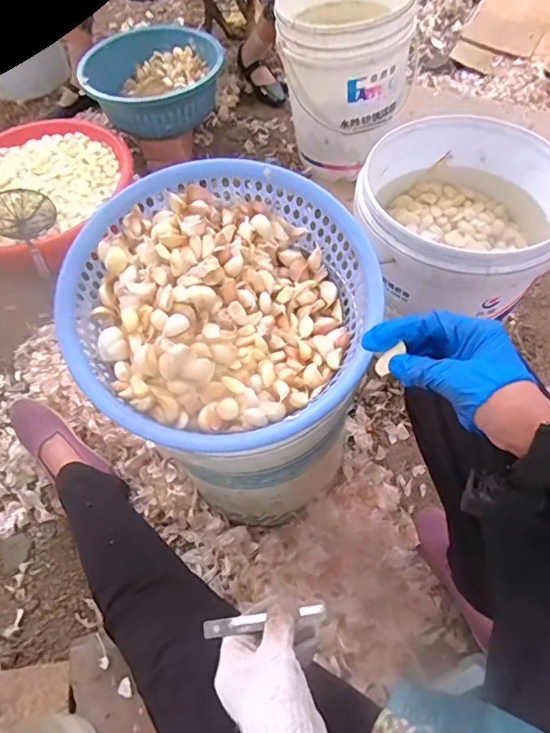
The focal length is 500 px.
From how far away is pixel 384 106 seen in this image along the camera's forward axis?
44.26 inches

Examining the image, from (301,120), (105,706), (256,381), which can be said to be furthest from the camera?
(301,120)

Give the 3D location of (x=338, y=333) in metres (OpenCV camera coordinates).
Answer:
(0.073, -0.038, 0.568)

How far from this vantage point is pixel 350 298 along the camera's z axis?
596 mm

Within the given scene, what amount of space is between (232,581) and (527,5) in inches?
71.52

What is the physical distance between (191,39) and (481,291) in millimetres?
1114

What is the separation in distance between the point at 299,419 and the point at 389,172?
1.865 feet

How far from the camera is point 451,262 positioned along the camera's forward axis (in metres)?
0.66

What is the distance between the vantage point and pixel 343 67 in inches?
41.10

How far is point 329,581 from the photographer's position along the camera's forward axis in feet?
2.33

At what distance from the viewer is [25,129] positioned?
4.231ft

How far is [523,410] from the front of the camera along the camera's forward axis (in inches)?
13.17

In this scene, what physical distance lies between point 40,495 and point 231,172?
63.8 centimetres

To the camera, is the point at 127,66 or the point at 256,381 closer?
the point at 256,381

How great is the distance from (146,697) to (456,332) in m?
0.45

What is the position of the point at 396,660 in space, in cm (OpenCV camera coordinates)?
(16.7, 40.5, 68.6)

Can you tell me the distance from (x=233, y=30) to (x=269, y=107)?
446 mm

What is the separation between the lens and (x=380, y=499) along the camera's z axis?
802mm

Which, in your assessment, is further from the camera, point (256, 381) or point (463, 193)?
point (463, 193)

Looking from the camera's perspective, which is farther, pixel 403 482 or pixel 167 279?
pixel 403 482

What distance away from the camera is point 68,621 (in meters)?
0.77

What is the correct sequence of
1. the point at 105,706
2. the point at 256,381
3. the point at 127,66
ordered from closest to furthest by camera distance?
the point at 256,381
the point at 105,706
the point at 127,66

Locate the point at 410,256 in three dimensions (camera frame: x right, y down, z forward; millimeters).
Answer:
(186, -150, 681)
